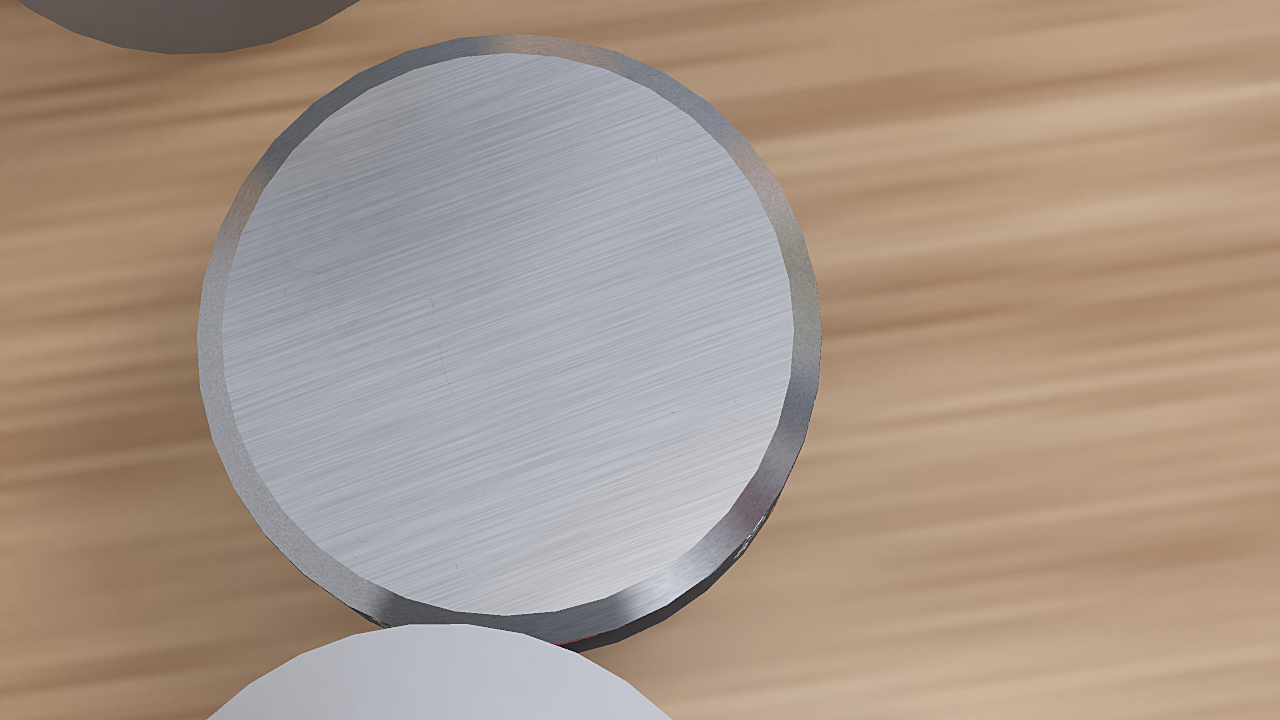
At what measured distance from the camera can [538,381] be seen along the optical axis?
0.348 m

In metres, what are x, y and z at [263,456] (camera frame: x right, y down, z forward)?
(-0.050, 0.013, 0.346)

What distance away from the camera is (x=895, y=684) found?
0.376m

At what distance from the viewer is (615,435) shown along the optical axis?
34.6cm

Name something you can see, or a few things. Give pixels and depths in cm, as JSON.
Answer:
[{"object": "can", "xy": [511, 341], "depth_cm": 34.9}]

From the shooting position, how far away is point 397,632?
0.891 ft

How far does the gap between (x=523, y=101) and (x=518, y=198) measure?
0.54 inches

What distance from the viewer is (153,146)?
0.390m

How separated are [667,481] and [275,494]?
52 millimetres

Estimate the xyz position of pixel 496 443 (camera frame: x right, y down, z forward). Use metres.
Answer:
(-0.019, 0.011, 0.346)

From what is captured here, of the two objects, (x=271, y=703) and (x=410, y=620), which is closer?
(x=271, y=703)

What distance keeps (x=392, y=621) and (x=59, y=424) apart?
69 millimetres

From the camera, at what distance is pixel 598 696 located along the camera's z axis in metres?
0.267

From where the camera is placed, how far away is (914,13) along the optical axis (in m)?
0.393

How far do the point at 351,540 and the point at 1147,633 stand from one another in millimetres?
118

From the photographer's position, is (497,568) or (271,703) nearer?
(271,703)

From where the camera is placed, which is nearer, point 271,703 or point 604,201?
point 271,703

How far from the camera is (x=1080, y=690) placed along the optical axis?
0.375 meters
